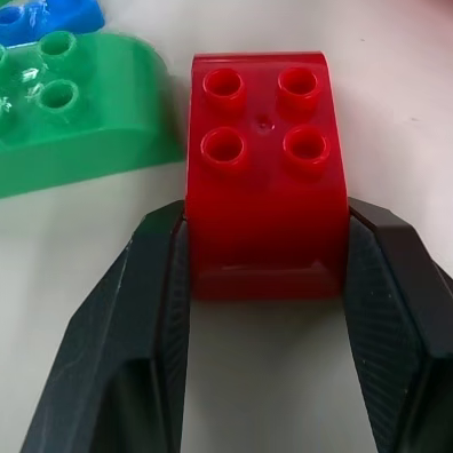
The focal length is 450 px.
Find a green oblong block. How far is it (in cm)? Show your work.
Position in the image: (42, 117)
Edges: (24, 45), (54, 187)
Span in pixels = √((54 − 24)² + (187 − 45)²) = 145 px
Actual span ≈ 3.3 cm
Distance = focal length × actual span / span in pixels = 450 × 3.3 / 145 = 10.2 cm
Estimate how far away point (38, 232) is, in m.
0.101
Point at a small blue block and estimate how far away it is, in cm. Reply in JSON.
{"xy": [47, 9], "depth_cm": 12.5}
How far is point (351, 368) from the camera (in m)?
0.084
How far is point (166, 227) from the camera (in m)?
0.075
